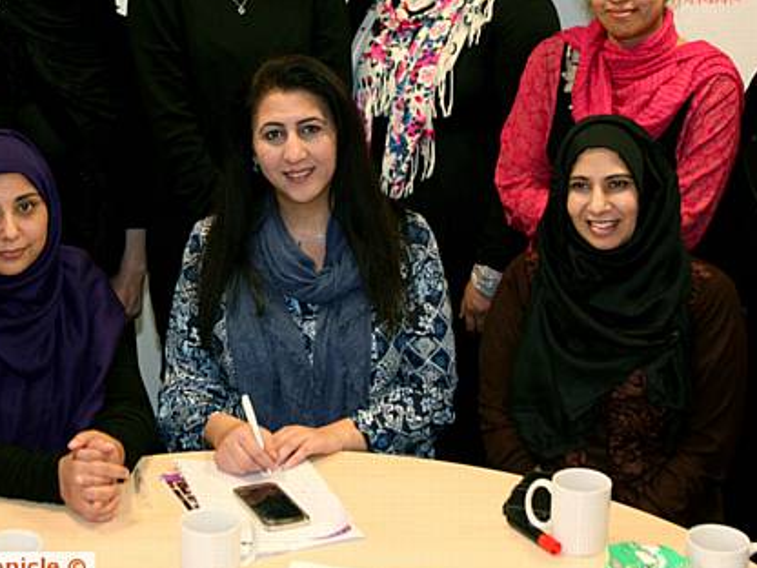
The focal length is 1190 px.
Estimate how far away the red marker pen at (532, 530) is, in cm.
159.2
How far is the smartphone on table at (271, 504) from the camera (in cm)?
167.5
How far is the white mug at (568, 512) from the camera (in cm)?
154.1
